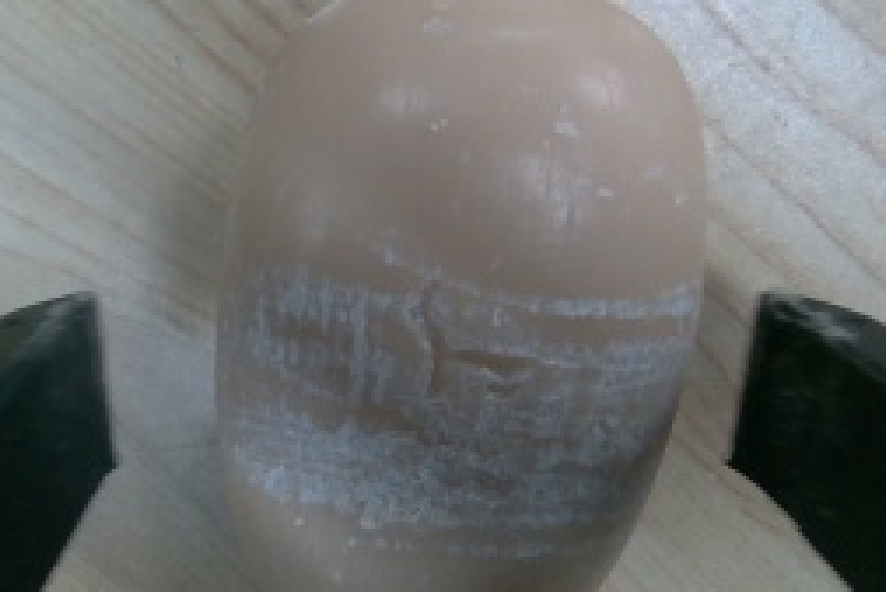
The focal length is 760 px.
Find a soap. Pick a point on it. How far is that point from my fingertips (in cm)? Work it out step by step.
Where the fingertips would meet: pixel (440, 352), depth: about 11.2 cm
Soap: pixel (460, 306), depth: about 7.2 cm
Forward = object depth - fingertip depth = 7.2 - 11.2 = -4.0 cm
Right of the fingertips: about -0.1 cm
Down from the fingertips: about -0.7 cm
Straight-line distance = sqrt(forward^2 + right^2 + down^2) = sqrt((-4.0)^2 + (-0.1)^2 + (-0.7)^2) = 4.1 cm
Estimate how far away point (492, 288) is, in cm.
7.1
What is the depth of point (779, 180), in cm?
10.1
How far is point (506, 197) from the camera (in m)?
0.069
